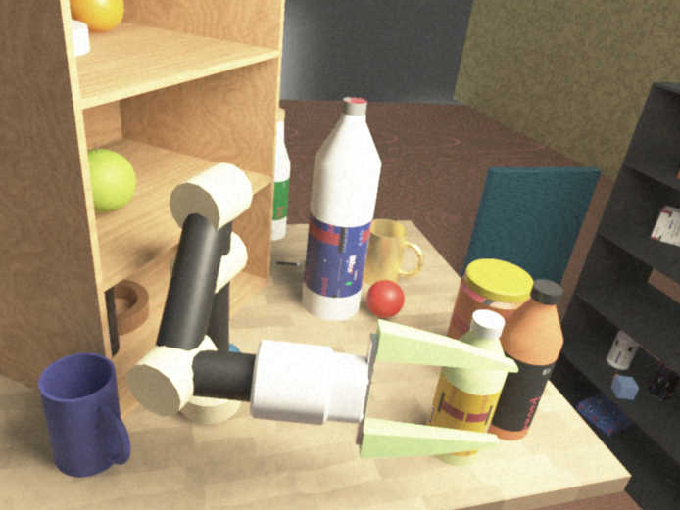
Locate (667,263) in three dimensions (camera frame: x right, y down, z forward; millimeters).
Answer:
(897, 24, 1542)

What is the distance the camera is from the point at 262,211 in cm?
81.7

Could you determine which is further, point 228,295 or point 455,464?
point 455,464

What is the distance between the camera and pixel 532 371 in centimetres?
59.3

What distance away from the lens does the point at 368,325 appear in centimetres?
80.8

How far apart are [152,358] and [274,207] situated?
0.55 metres

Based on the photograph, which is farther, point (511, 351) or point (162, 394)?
point (511, 351)

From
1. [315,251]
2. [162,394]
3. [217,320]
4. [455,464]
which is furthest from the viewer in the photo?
[315,251]

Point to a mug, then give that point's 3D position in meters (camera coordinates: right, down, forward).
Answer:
(83,418), at (-0.236, 0.151, 0.501)

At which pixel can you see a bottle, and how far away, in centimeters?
[341,216], 72.5 centimeters

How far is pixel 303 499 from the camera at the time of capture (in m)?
0.55

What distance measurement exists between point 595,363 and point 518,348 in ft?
4.69

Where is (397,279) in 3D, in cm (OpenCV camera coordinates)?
(9.4, 4.0, 91.2)

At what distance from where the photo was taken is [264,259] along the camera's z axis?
855 millimetres

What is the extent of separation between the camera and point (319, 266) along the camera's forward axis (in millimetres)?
770

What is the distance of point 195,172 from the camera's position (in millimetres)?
769

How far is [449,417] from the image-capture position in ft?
1.90

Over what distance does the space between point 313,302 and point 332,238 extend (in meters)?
0.12

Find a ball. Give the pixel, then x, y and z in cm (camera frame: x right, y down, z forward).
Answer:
[385, 299], at (6.5, 6.3, 79.4)

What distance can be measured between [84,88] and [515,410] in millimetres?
542
